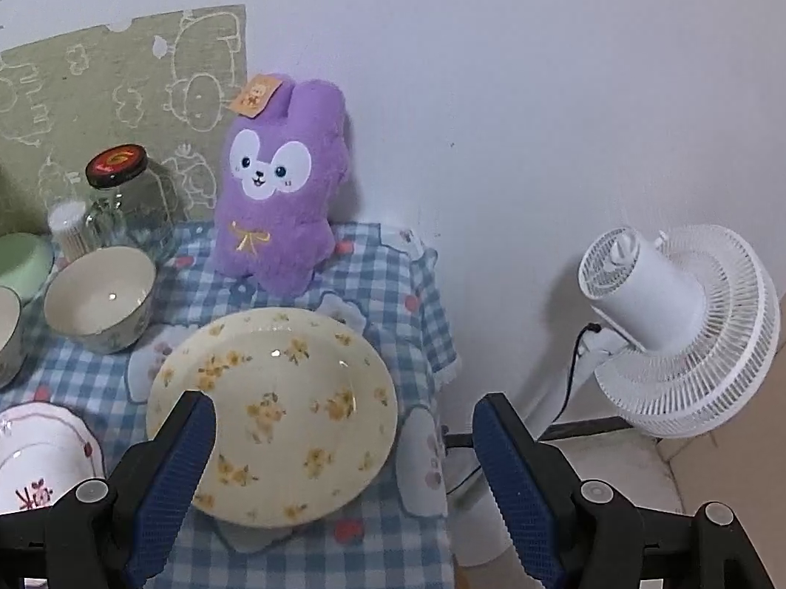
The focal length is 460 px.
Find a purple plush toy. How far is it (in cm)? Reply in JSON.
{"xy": [286, 160], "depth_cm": 41.7}
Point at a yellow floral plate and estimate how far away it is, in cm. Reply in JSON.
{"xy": [302, 394], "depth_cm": 39.3}
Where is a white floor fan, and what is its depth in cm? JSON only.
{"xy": [685, 350], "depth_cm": 42.6}
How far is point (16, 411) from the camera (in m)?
0.34
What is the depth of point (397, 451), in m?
0.36
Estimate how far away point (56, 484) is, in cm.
31.4
